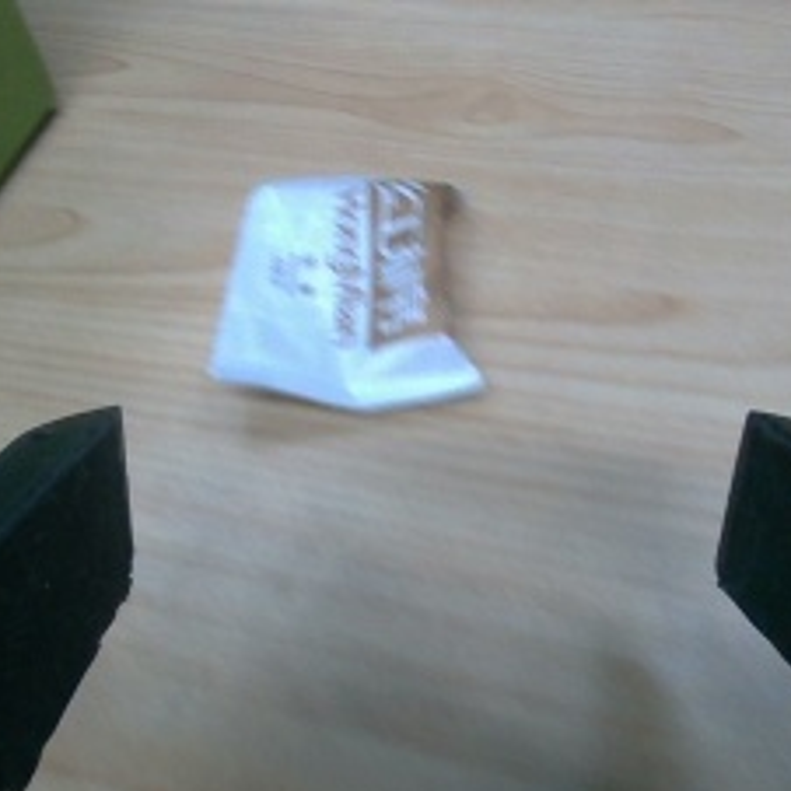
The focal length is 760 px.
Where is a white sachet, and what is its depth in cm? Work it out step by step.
Position in the image: (330, 337)
Edges: (230, 286), (447, 299)
Size in the image = √((447 − 230)² + (299 − 286)²) = 217 px
Real size ≈ 4.4 cm
Depth = focal length × real size / size in the image = 760 × 4.4 / 217 = 15.4 cm
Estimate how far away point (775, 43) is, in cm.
19.9
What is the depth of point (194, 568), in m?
0.129
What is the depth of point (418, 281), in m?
0.147
